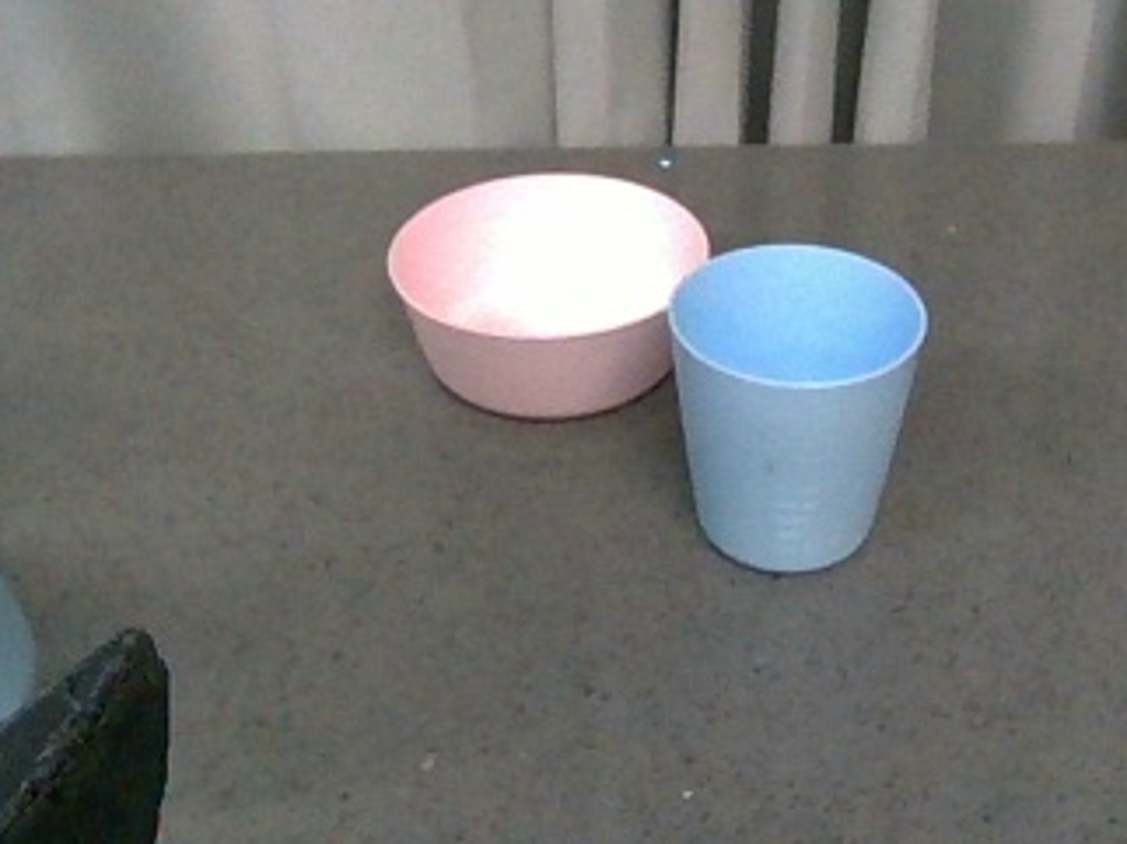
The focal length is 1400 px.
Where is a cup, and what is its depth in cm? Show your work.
Pixel: (799, 341)
Opposite edges: (799, 246), (799, 569)
Span in the image = 569 - 246 = 323 px
True span ≈ 10.3 cm
Depth = focal length · true span / span in the image = 1400 · 10.3 / 323 = 44.6 cm
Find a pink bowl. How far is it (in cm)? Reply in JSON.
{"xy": [533, 281], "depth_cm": 58.0}
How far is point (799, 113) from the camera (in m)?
0.701
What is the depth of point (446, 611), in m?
0.429
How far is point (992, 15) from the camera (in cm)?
69.0
